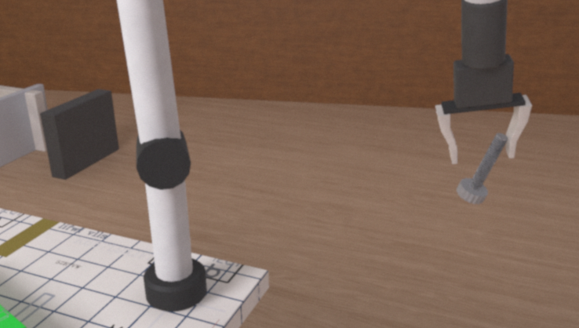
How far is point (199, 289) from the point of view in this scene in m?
0.699

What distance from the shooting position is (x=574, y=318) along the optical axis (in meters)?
1.952

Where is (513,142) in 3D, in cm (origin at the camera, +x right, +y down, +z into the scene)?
(27.4, -2.6, 72.3)

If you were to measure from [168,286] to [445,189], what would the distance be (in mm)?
2332

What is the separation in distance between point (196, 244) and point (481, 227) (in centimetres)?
119.7

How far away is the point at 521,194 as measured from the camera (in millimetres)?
2782

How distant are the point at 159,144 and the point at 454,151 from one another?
1.185 feet

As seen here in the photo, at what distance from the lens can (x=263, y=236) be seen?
244.6 centimetres

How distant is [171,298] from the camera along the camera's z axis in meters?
0.682

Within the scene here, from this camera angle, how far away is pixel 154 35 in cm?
57.8

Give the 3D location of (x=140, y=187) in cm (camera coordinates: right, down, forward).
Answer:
(-72.4, 11.3, 287.5)

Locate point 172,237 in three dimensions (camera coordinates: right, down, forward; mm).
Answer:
(-132, 83, 668)

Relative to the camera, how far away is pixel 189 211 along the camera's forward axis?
8.686ft

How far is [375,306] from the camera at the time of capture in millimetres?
2020

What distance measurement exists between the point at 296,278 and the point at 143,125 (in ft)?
5.357

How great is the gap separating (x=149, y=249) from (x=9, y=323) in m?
0.228

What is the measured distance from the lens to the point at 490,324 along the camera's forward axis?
1930 millimetres
